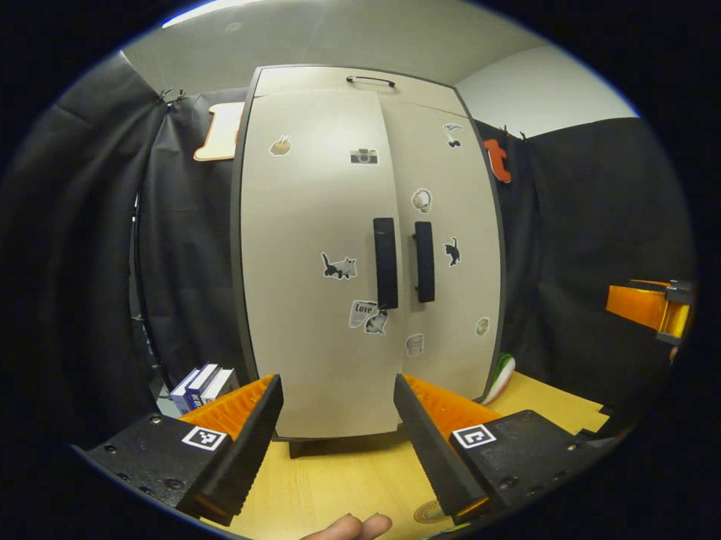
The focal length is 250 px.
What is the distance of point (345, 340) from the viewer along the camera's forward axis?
368mm

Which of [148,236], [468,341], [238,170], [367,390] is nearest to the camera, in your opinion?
[238,170]

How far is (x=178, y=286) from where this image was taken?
57.6 centimetres

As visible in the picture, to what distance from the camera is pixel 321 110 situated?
0.343 metres

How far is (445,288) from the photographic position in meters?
0.406

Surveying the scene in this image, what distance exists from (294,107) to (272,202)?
0.224 meters

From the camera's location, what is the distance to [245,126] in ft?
1.057

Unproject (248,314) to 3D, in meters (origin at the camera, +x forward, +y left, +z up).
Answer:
(0.336, 0.173, -0.079)

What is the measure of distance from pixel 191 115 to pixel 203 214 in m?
0.471

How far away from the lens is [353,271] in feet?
1.194

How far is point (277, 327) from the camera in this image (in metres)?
0.347

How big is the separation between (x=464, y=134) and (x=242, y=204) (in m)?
0.473

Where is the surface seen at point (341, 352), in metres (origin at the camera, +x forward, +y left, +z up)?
(0.367, 0.029, -0.153)

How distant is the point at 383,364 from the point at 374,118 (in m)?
0.499

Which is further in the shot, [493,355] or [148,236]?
[148,236]

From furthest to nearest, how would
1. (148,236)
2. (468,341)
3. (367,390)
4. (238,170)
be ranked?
(148,236)
(468,341)
(367,390)
(238,170)

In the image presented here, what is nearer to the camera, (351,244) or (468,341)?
(351,244)

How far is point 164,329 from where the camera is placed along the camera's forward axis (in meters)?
0.534

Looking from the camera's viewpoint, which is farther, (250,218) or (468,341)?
(468,341)

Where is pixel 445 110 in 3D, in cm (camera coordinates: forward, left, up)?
(40.3, -20.4, 40.6)

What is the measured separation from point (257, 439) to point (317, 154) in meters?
0.407

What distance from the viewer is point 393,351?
0.382 m

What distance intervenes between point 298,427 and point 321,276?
13.46 inches
